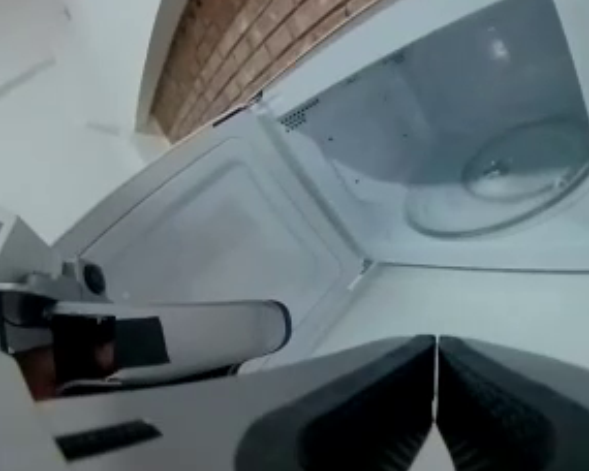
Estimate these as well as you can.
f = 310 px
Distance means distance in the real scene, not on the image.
1. Say how far pixel (344, 257) is from pixel (585, 58).
around 0.327 m
2. Say how far pixel (267, 215) is from pixel (259, 292).
around 0.080 m
3. Say how far pixel (284, 1) is from pixel (182, 48).
around 0.690 m
